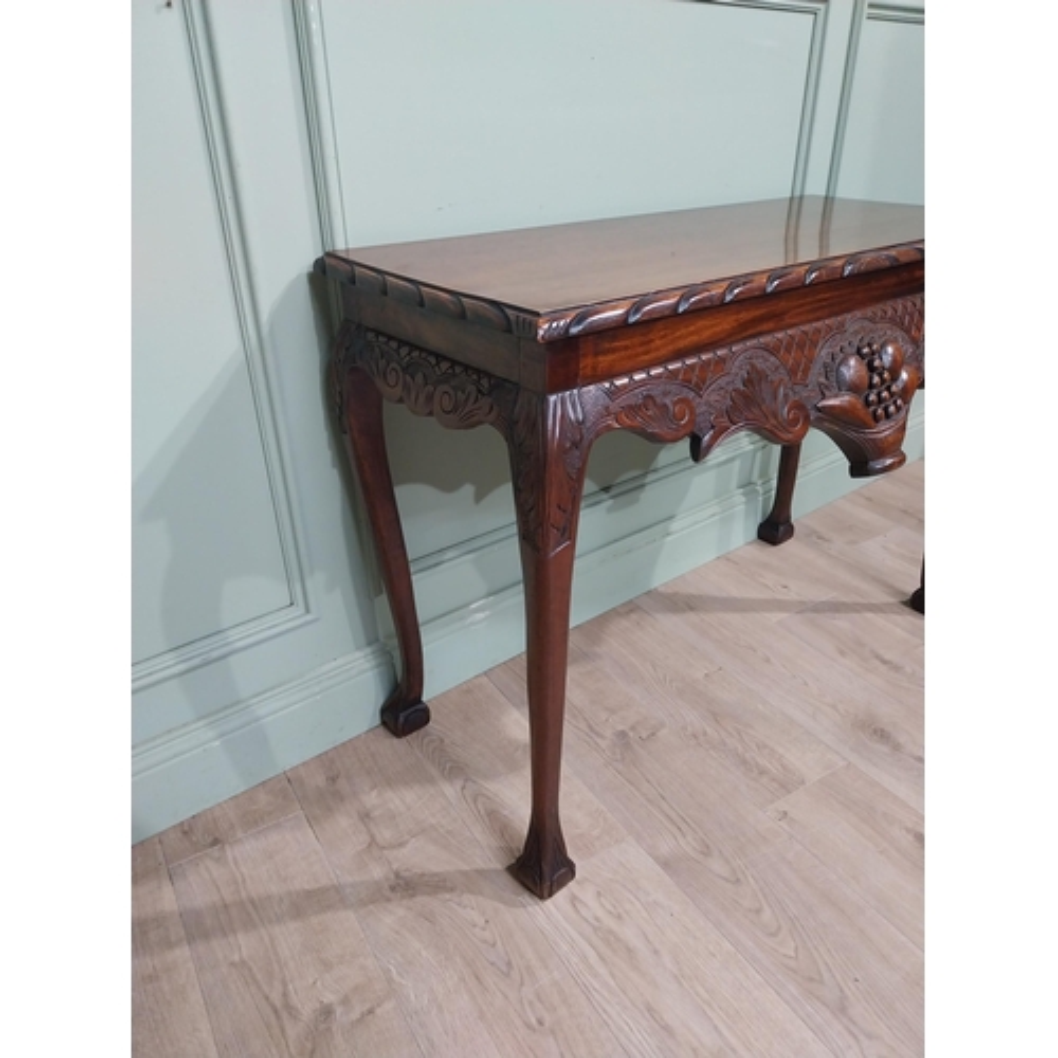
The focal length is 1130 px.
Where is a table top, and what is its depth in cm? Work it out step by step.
Pixel: (635, 263)
Endpoints: (331, 276), (923, 233)
Size in pixels = √((923 − 331)² + (276 − 233)²) = 594 px
Real size ≈ 81.5 cm
Depth = focal length × real size ÷ size in pixels = 1130 × 81.5 ÷ 594 = 155.0 cm
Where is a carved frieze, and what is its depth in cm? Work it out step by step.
Pixel: (667, 403)
Endpoints: (337, 398), (921, 381)
Size in pixels = √((921 − 337)² + (398 − 381)²) = 584 px
Real size ≈ 79.1 cm
Depth = focal length × real size ÷ size in pixels = 1130 × 79.1 ÷ 584 = 153.1 cm
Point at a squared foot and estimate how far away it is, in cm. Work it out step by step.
Pixel: (542, 870)
Endpoints: (511, 866), (576, 874)
Size in pixels = √((576 − 511)² + (874 − 866)²) = 65 px
Real size ≈ 9.8 cm
Depth = focal length × real size ÷ size in pixels = 1130 × 9.8 ÷ 65 = 170.4 cm
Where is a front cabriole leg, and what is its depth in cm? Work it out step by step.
Pixel: (546, 608)
Endpoints: (546, 396), (546, 896)
Size in pixels = 896 − 396 = 500 px
Real size ≈ 63.6 cm
Depth = focal length × real size ÷ size in pixels = 1130 × 63.6 ÷ 500 = 143.7 cm
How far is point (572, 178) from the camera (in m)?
1.902
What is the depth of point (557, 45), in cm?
178.8
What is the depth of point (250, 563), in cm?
178.2
